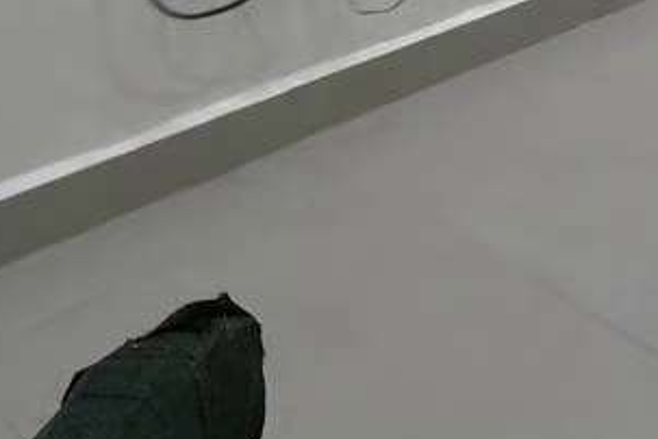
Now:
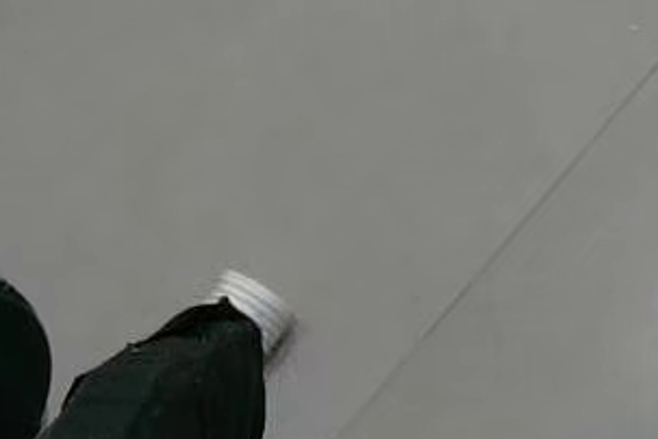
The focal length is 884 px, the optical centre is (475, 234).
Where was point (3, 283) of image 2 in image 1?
out of view
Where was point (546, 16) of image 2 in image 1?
[641, 409]
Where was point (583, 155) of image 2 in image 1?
out of view
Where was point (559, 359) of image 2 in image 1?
out of view
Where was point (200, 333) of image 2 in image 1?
on the gripper
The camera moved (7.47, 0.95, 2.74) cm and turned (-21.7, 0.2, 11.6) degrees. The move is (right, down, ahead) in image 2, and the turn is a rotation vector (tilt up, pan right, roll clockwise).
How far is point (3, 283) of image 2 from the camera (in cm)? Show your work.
In image 1: out of view, so can't triangulate
Estimated depth ~ 32.1 cm
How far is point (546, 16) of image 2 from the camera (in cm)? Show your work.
In image 1: (641, 409)
Lens distortion: small
Corrected for the turn = (641, 409) rotated by (21.7, -0.2, -11.6) degrees = (636, 35)
Shift in x = 636 - 546 = 90 px
Pixels from centre = 636 - 475 = 161 px
Depth = (focal length * move right - pixels from centre * move ahead) / shift = (884 * 7.47 - 161 * 2.74) / 90 = (6603.48 - 441.14) / 90 = 6162.34 / 90 = 68.5 cm
